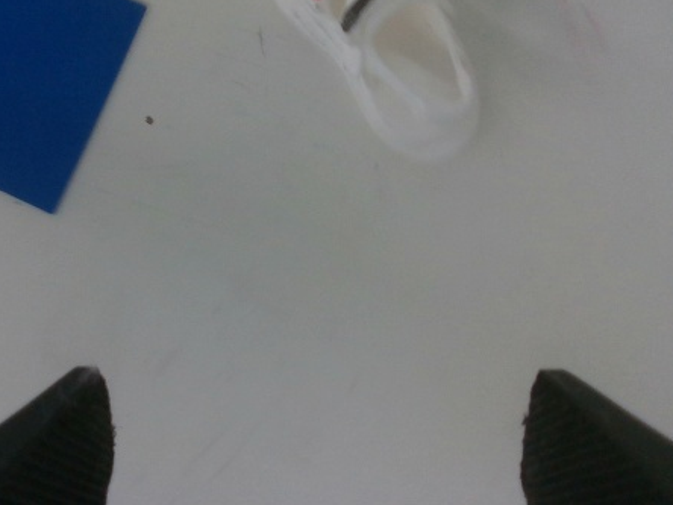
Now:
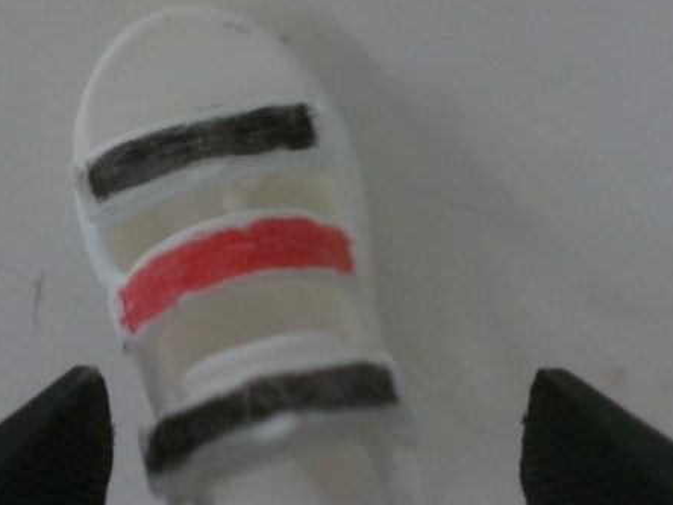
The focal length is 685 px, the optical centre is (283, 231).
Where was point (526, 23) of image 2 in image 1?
out of view
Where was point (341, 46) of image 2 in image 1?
out of view
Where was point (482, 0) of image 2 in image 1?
out of view
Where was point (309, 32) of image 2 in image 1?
out of view
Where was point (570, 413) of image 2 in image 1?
on the gripper
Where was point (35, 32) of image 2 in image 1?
out of view
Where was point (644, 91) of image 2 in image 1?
out of view
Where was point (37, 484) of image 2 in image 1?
on the gripper
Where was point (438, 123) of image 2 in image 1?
out of view
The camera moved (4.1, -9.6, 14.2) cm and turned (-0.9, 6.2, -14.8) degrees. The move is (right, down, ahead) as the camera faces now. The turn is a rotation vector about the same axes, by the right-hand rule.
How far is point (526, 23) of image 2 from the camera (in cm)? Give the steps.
Match in image 1: out of view, so can't triangulate
Estimated depth ≈ 16.5 cm
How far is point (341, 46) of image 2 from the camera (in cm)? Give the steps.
Match in image 1: out of view, so can't triangulate
Estimated depth ≈ 16.2 cm
